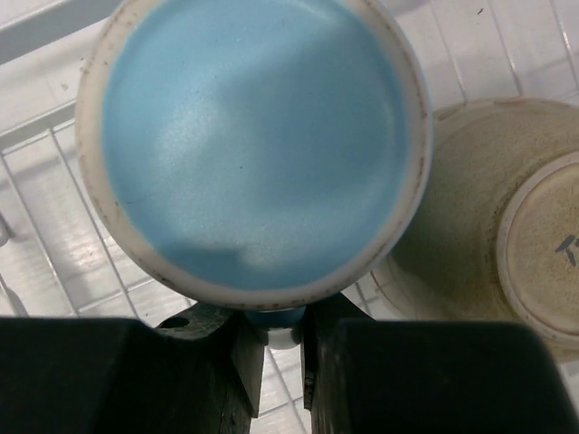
Check which of the spot at pixel (x=403, y=117) and the spot at pixel (x=63, y=121) is farther from the camera. Reply in plain English.

When the spot at pixel (x=403, y=117) and the spot at pixel (x=63, y=121) are compared by camera distance, the farther is the spot at pixel (x=63, y=121).

How far apart, point to point, are the spot at pixel (x=63, y=121) and the spot at pixel (x=483, y=234)? Reply in plain English.

distance from the spot at pixel (x=63, y=121) to the spot at pixel (x=483, y=234) is roughly 8.7 inches

Tell me which of the spot at pixel (x=61, y=301) and the spot at pixel (x=433, y=274) is more distant from the lens. Reply in plain English.

Comparing the spot at pixel (x=61, y=301) with the spot at pixel (x=433, y=274), the object at greater depth is the spot at pixel (x=61, y=301).

What's the range from the camera to the spot at pixel (x=515, y=133)? Reply in plain English.

The depth at the spot at pixel (x=515, y=133) is 4.9 inches.

Need depth of the spot at pixel (x=530, y=84) from the camera. Reply in plain English.

Relative to the camera, the spot at pixel (x=530, y=84) sits at a depth of 8.1 inches.

Camera-to-spot at pixel (x=483, y=234) range? Reply in plain English.

The distance from the camera to the spot at pixel (x=483, y=234) is 4.6 inches.

